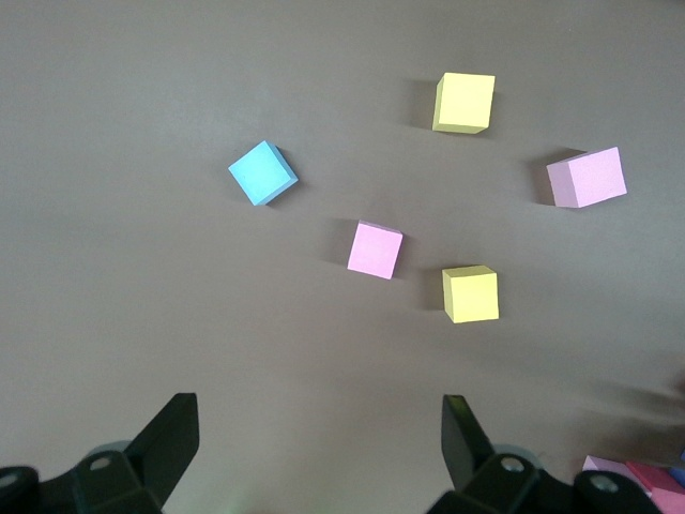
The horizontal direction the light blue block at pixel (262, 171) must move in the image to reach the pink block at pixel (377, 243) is right.
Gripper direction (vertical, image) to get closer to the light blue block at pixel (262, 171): up.
